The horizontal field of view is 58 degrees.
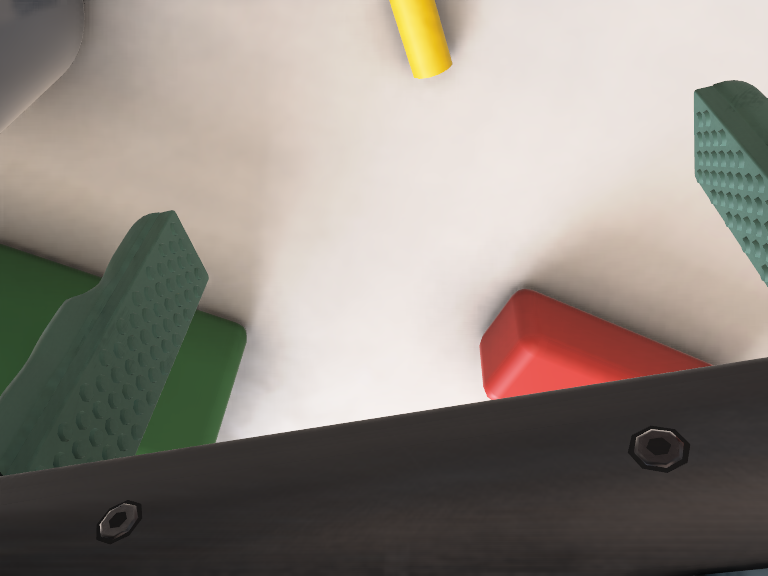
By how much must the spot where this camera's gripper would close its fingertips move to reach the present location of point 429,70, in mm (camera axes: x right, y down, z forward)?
(8, -61, 108)

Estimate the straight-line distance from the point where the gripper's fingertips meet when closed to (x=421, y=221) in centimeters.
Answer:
16.7

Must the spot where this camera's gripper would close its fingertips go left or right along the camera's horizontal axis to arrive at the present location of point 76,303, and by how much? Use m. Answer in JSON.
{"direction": "left", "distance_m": 0.067}

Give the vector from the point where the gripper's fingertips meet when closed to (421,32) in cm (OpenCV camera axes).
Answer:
(0.5, -7.2, 10.0)

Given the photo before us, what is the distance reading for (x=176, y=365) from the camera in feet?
1.04

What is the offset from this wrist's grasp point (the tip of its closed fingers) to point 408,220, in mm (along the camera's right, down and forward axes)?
(2, -10, 167)

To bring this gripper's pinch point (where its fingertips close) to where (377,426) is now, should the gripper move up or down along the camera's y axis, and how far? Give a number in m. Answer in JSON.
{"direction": "down", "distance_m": 0.034}

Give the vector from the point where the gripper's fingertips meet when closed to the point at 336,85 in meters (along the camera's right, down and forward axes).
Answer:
(-0.028, -0.061, 0.130)

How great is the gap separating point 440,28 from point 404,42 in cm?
1.4

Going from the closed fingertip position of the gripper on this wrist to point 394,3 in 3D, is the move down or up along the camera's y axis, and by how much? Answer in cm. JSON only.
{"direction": "up", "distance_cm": 8.1}

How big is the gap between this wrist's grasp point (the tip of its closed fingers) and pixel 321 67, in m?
0.15

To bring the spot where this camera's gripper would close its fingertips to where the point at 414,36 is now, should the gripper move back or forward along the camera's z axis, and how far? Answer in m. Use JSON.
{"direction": "forward", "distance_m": 0.101}

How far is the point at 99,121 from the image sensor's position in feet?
0.97

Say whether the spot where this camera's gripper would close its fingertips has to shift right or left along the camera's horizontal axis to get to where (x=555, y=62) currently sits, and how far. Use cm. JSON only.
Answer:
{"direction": "right", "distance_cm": 5.8}

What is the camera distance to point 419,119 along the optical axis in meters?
0.29

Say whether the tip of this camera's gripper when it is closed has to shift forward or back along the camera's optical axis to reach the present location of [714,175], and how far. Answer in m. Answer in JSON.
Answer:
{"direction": "back", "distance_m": 0.021}

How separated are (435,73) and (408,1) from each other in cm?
2.8

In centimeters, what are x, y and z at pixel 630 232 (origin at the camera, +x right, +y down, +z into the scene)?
(11.2, -2.5, 31.6)

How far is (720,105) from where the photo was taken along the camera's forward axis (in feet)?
0.41

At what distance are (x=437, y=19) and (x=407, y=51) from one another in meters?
0.02
